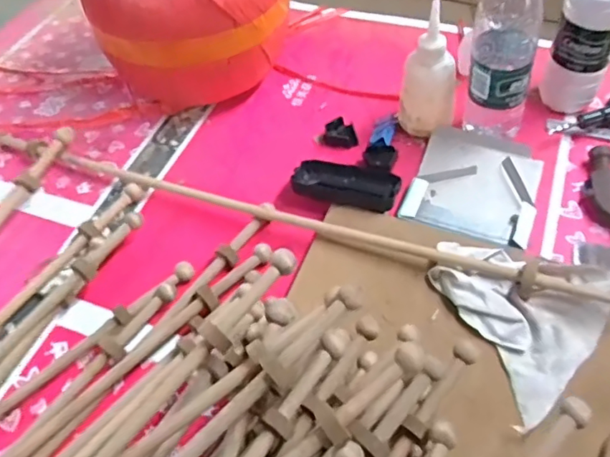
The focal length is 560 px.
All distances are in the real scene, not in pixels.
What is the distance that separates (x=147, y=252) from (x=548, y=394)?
40.2 cm

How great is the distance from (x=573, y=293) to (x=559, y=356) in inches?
2.08

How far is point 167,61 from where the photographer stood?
612 millimetres

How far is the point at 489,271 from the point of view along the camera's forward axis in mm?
479

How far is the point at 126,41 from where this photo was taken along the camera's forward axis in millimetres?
591

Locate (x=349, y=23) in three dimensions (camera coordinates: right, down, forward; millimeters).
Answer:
(62, -284, 752)

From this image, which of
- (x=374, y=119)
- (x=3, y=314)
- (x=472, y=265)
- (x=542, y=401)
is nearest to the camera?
(x=542, y=401)

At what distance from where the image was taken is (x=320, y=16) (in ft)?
2.511

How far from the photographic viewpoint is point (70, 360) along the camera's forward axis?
1.703 feet

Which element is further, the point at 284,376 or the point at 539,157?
the point at 539,157

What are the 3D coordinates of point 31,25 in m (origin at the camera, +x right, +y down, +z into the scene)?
(-0.398, -0.296, 0.814)

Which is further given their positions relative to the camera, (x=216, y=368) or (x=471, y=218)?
(x=471, y=218)

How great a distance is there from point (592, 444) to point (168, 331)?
0.349 metres

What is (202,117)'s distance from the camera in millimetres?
675

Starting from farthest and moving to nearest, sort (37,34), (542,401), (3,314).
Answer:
(37,34), (3,314), (542,401)

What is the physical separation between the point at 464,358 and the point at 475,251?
124mm

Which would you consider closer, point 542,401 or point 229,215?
point 542,401

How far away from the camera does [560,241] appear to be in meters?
0.527

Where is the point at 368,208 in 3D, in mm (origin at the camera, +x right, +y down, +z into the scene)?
(65, -21, 567)

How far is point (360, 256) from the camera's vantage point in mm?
515

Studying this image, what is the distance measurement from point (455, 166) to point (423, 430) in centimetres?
29.3

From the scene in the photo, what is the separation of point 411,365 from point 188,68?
0.429m

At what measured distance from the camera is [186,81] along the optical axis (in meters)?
0.636
